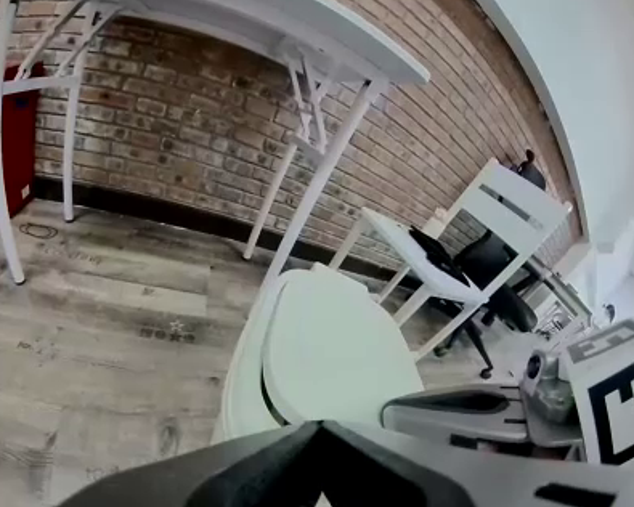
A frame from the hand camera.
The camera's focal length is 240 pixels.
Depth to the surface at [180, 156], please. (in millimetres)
817 mm
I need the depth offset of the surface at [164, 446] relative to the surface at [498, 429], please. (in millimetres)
239 mm
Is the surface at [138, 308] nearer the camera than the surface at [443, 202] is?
Yes
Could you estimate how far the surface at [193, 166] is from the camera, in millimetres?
851 mm
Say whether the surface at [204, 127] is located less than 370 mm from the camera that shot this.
No
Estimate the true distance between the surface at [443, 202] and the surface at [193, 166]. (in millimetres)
1225 mm
